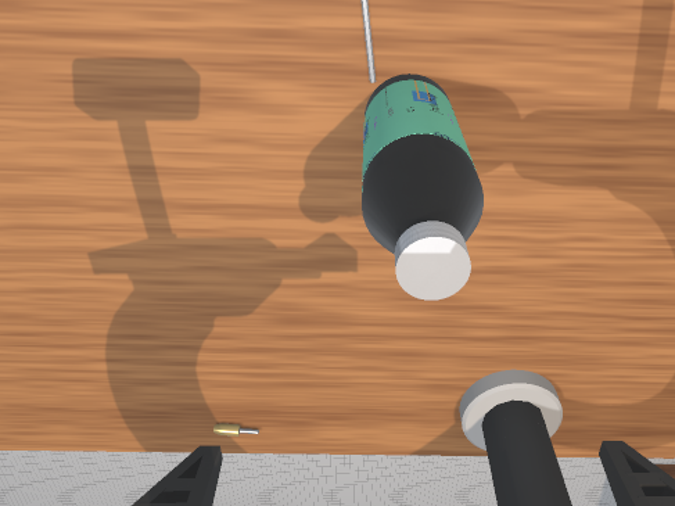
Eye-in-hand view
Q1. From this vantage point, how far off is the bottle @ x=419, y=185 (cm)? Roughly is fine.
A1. 25 centimetres

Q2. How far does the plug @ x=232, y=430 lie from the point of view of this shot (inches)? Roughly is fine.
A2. 21 inches

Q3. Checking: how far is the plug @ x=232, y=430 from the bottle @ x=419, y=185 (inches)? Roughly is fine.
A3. 15 inches

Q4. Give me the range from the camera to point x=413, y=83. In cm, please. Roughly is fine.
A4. 35 centimetres

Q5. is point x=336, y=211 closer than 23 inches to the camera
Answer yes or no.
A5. yes

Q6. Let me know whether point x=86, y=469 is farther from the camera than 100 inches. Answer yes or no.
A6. no

